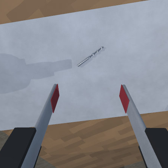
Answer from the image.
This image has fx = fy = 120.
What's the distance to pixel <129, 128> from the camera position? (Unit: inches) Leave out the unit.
14.4
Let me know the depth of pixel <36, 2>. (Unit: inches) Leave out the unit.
7.8
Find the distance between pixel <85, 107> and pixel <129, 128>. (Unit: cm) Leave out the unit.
16.6
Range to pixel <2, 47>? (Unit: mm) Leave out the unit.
238
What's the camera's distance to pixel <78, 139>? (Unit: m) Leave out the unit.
0.397
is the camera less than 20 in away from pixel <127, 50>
Yes.
